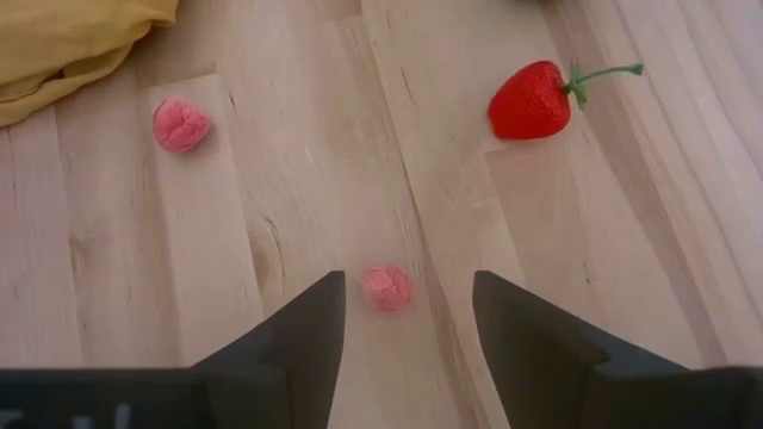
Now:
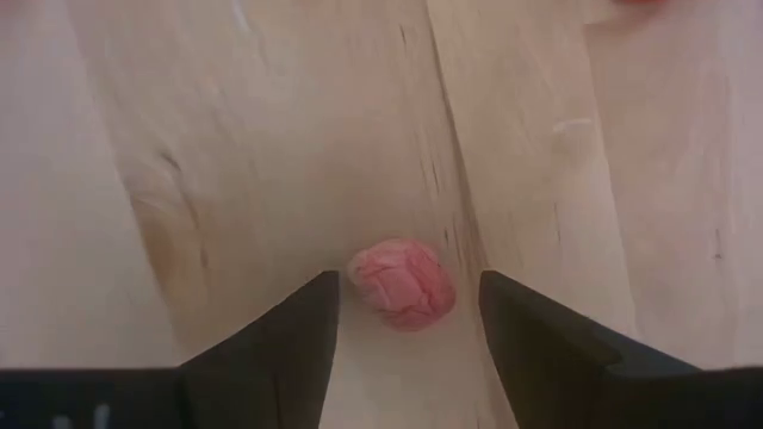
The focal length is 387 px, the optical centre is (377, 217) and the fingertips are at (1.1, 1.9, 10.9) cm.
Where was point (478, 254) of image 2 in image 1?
[432, 273]
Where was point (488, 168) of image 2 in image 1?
[436, 226]
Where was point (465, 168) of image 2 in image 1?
[422, 225]
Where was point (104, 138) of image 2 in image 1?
[240, 211]
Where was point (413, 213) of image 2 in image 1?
[393, 250]
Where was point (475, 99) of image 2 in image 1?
[426, 191]
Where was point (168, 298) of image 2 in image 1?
[262, 294]
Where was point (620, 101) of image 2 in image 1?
[511, 190]
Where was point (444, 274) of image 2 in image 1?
[409, 281]
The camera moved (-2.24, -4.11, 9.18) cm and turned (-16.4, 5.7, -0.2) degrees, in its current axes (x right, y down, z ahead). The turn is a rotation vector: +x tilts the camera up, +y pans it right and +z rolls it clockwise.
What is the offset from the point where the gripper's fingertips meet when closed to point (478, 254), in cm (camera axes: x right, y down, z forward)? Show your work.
Same point in image 1: (432, 273)
Lens distortion: small
With the camera's turn undone = (432, 273) rotated by (16.4, -5.7, 0.2) degrees = (393, 161)
Shift in y = 161 - 254 = -93 px
Pixels from centre = 161 - 217 = -56 px
Depth = (focal length · move down - pixels from centre · move ahead) / shift = (387 · (-4.11) - (-56) · 9.18) / (-93) = (-1590.57 - (-514.08)) / (-93) = -1076.49 / (-93) = 11.6 cm
Right of the camera = (x - centre x) · depth / focal length = (478 - 377) · 11.6 / 387 = 3.0 cm
Down from the camera = (y - centre y) · depth / focal length = (254 - 217) · 11.6 / 387 = 1.1 cm
Offset = (right, down, depth) - fingertips = (3.0, 1.1, 11.6) - (1.1, 1.9, 10.9) = (1.9, -0.8, 0.7) cm
Between the fingers? maybe
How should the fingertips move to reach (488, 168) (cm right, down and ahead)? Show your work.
Same point in image 1: (436, 226)
Lens distortion: small
With the camera's turn undone = (436, 226) rotated by (16.4, -5.7, 0.2) degrees = (398, 113)
Shift in x = 398 - 488 = -90 px
Pixels from centre = 398 - 377 = 21 px
Depth = (focal length · move right - pixels from centre · move ahead) / shift = (387 · (-2.24) - 21 · 9.18) / (-90) = (-866.88 - 192.78) / (-90) = -1059.66 / (-90) = 11.8 cm
Right of the camera = (x - centre x) · depth / focal length = (488 - 377) · 11.8 / 387 = 3.4 cm
Down from the camera = (y - centre y) · depth / focal length = (168 - 217) · 11.8 / 387 = -1.5 cm
Offset = (right, down, depth) - fingertips = (3.4, -1.5, 11.8) - (1.1, 1.9, 10.9) = (2.3, -3.4, 0.9) cm
Between the fingers? no
